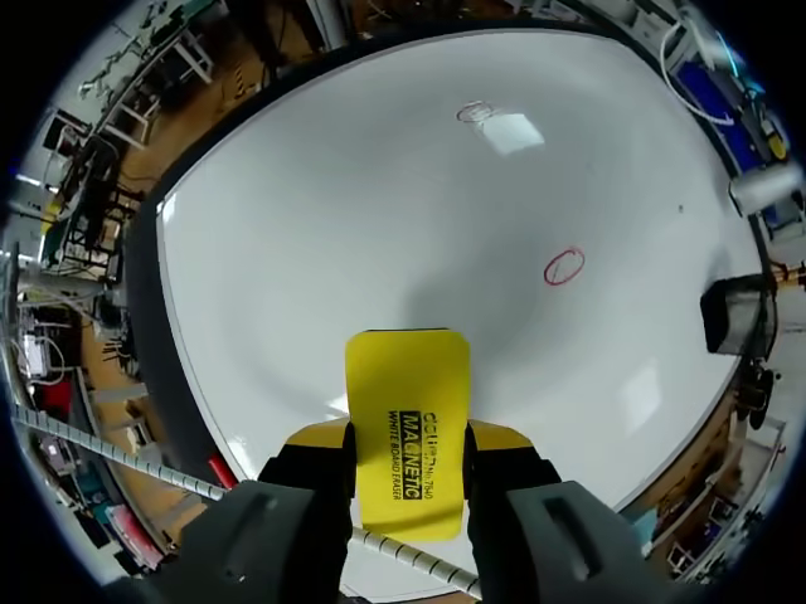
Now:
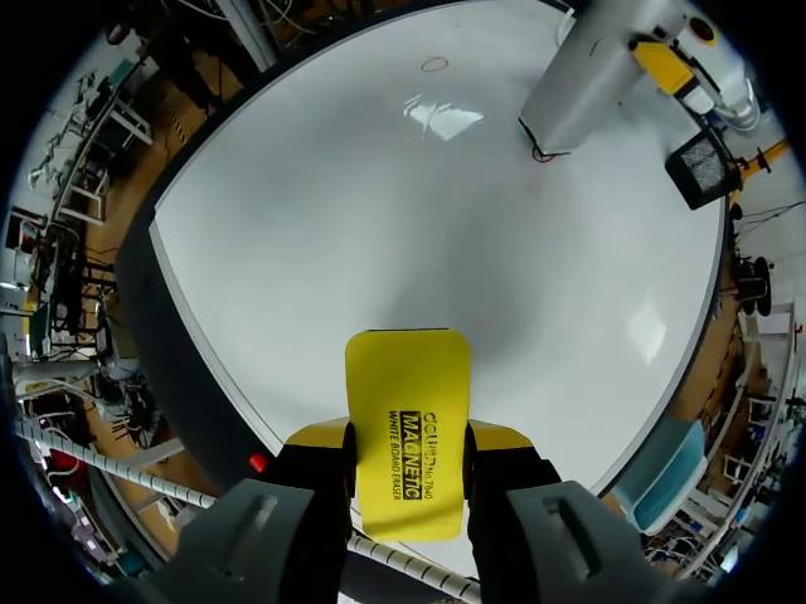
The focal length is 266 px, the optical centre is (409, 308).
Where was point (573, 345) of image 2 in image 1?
hidden
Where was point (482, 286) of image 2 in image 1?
hidden
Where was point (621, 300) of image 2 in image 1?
[572, 451]
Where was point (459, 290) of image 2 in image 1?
hidden
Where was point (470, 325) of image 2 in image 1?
hidden
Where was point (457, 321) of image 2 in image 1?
hidden
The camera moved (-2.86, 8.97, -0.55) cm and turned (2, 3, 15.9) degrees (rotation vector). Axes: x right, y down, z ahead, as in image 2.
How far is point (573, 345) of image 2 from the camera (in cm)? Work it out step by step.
Same point in image 1: hidden, so can't triangulate
Depth: about 17.3 cm
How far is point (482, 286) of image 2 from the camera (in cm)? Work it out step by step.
Same point in image 1: hidden, so can't triangulate
Depth: about 18.1 cm
